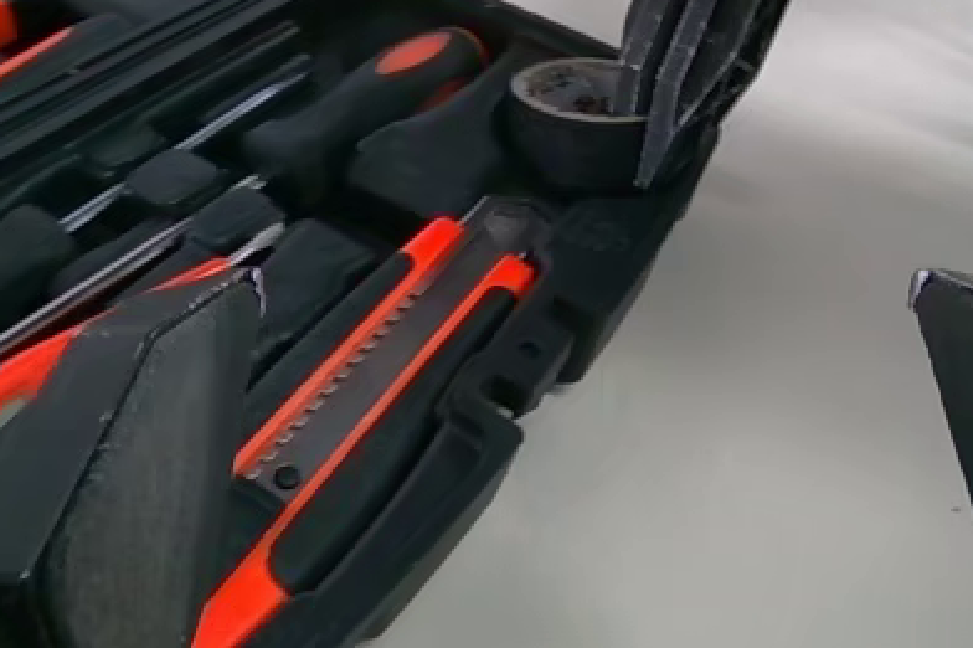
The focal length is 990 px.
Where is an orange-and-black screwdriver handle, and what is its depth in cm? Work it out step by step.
Location: (328, 435)
Edges: (289, 397), (394, 481)
Apparent size = sqrt((394 - 289)^2 + (481 - 397)^2) = 134 px
Physical size: about 2.6 cm
Depth = focal length * physical size / apparent size = 990 * 2.6 / 134 = 19.2 cm
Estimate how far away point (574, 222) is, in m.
0.236
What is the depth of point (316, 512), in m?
0.173
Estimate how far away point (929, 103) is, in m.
0.334
